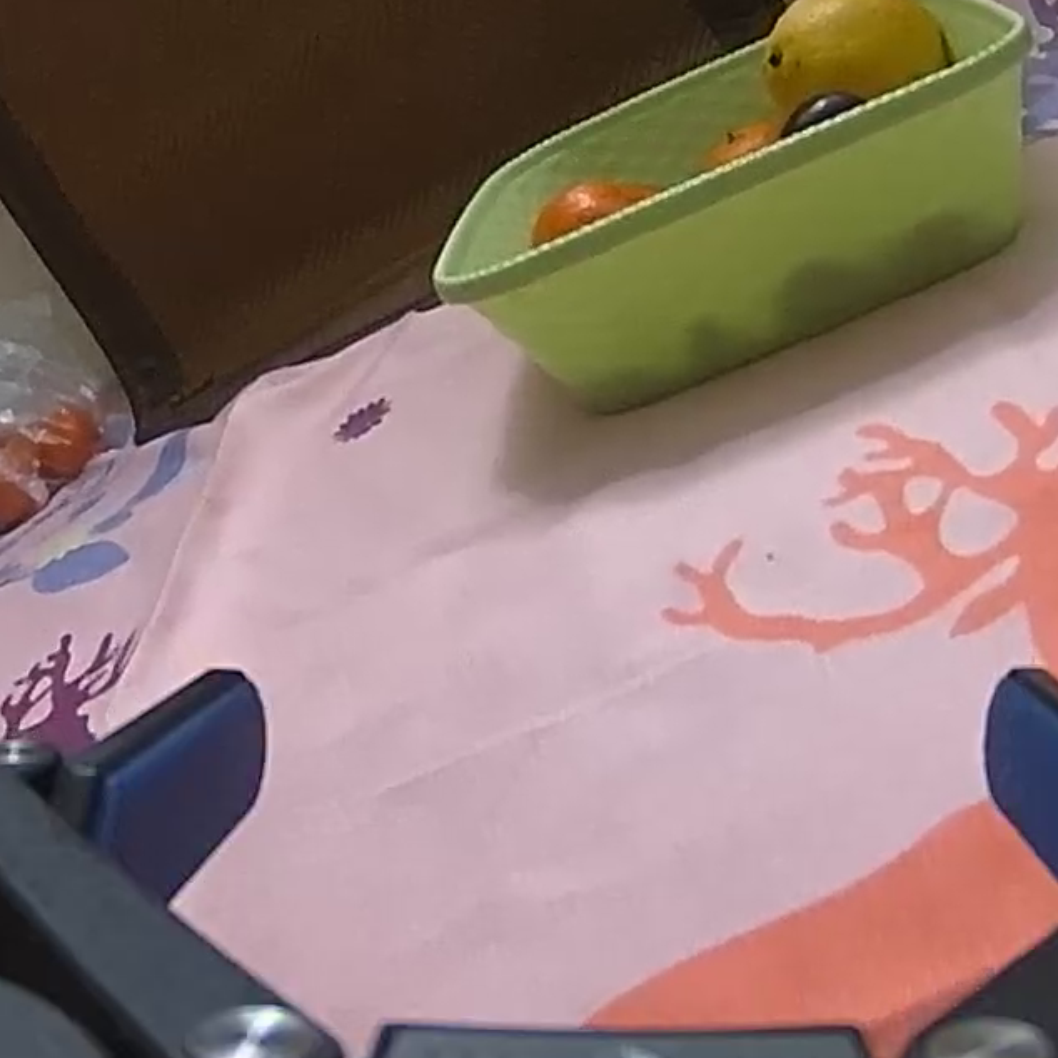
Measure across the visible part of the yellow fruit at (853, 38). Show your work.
Actual size ~ 5.6 cm
Edges: (765, 69), (931, 11)
Size in the image = sqrt((931 - 765)**2 + (69 - 11)**2) = 176 px
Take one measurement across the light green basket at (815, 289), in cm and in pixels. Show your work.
Actual size ~ 14.8 cm
Edges: (488, 320), (1027, 63)
Size in the image = sqrt((1027 - 488)**2 + (320 - 63)**2) = 597 px
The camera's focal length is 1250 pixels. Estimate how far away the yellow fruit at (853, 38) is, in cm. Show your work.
Depth = focal length * actual size / size in the image = 1250 * 5.6 / 176 = 39.8 cm
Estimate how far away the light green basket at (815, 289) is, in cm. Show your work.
Depth = focal length * actual size / size in the image = 1250 * 14.8 / 597 = 31.0 cm
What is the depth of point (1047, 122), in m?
0.37
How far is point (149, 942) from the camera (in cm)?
6.5
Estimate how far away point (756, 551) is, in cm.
24.3
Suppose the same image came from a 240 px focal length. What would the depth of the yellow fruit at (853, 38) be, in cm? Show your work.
Depth = focal length * actual size / size in the image = 240 * 5.6 / 176 = 7.6 cm
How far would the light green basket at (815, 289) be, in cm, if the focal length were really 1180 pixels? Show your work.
Depth = focal length * actual size / size in the image = 1180 * 14.8 / 597 = 29.3 cm
